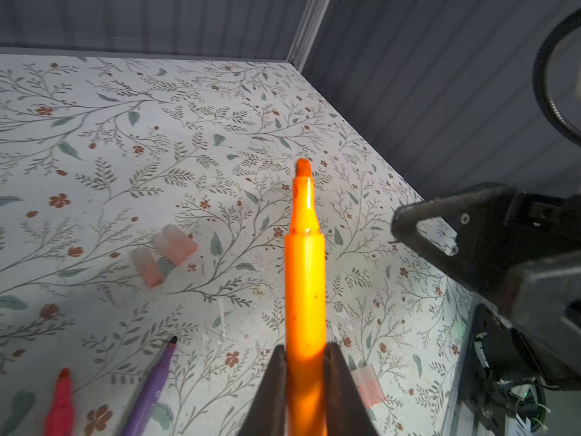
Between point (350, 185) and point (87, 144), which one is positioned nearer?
point (87, 144)

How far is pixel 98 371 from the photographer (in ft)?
0.690

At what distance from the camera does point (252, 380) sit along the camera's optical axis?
247 mm

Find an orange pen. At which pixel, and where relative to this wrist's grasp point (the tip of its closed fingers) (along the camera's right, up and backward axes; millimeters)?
[305, 271], offset (0, 33, 9)

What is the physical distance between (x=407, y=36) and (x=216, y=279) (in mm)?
636

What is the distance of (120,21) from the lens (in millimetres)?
434

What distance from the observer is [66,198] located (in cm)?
27.4

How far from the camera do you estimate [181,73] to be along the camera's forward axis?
1.550 feet

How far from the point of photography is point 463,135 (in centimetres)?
53.9

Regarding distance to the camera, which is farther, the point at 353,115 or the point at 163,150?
the point at 353,115

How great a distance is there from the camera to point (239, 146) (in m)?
0.429

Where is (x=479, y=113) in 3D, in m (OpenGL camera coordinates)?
(0.411, 0.212, -0.507)

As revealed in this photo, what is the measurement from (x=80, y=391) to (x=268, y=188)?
0.961ft

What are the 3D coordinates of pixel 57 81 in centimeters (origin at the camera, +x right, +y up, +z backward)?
(-31.5, 17.4, -35.2)

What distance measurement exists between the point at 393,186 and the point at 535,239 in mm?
458

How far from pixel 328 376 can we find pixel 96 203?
1.029ft

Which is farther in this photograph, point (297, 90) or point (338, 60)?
point (338, 60)

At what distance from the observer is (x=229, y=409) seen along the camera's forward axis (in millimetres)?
228
